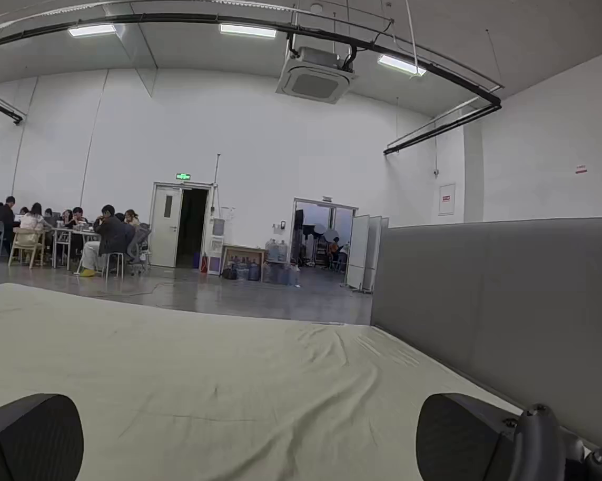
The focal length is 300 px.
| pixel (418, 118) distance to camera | 867.6 centimeters. |
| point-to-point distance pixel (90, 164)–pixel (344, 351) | 795.2 centimeters. |
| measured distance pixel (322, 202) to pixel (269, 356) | 714.1 centimeters. |
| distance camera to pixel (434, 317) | 103.8 centimeters. |
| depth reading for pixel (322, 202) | 785.3 centimeters. |
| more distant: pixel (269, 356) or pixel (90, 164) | Pixel (90, 164). |
